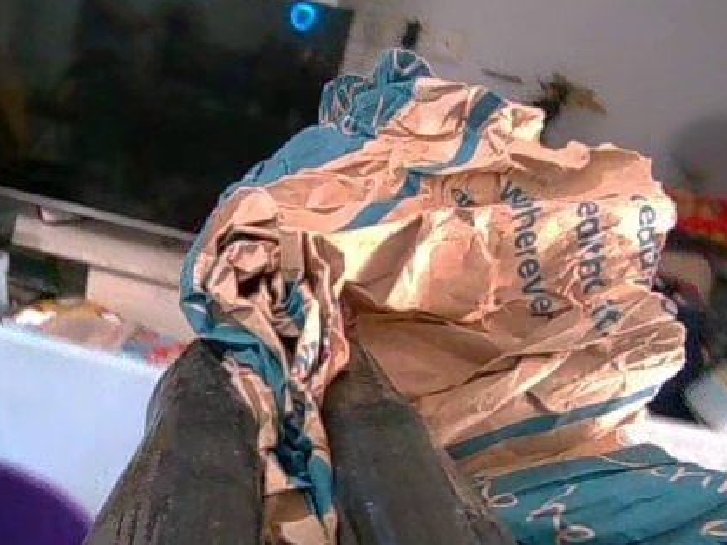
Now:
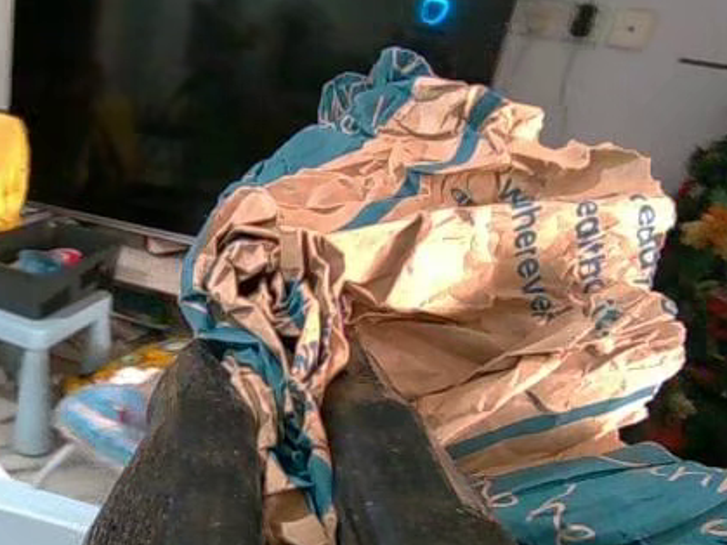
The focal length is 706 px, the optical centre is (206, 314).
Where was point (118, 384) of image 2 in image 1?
[20, 322]
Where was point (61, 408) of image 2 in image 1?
out of view
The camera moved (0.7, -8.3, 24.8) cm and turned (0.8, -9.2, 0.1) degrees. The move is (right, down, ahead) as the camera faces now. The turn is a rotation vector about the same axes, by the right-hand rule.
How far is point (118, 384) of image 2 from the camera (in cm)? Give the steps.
Same point in image 1: (20, 322)
Lens distortion: small
Corrected for the turn = (20, 322) rotated by (-0.8, 9.2, -0.1) degrees = (137, 332)
Shift in y = 332 - 384 = -52 px
Pixels from centre = 332 - 314 = 18 px
Depth = (focal length × move down - pixels from centre × move ahead) / shift = (706 × (-8.3) - 18 × 24.8) / (-52) = (-5859.8 - 446.4) / (-52) = -6306.2 / (-52) = 121.3 cm
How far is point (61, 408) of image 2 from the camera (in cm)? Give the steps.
Same point in image 1: out of view, so can't triangulate
Estimated depth ≈ 103.2 cm
